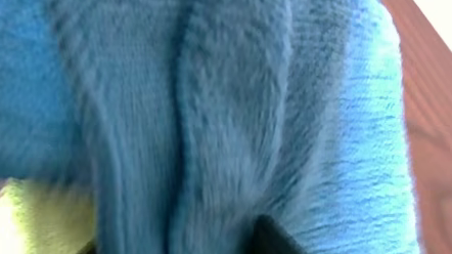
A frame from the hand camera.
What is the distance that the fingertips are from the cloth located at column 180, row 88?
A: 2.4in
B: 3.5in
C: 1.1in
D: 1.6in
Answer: D
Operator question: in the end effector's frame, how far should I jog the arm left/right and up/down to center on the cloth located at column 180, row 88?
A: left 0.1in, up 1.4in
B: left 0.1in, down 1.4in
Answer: A
